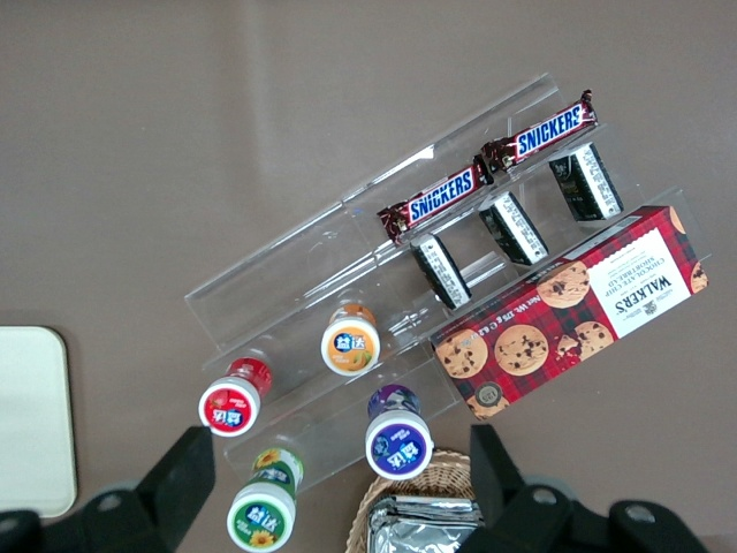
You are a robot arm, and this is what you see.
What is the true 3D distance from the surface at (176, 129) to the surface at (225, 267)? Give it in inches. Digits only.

7.0

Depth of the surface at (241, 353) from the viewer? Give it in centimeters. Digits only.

53.5

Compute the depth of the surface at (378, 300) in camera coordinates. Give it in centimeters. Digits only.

58.9

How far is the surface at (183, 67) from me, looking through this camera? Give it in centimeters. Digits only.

55.1

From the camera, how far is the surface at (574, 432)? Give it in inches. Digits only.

24.2

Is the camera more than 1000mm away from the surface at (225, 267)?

No.

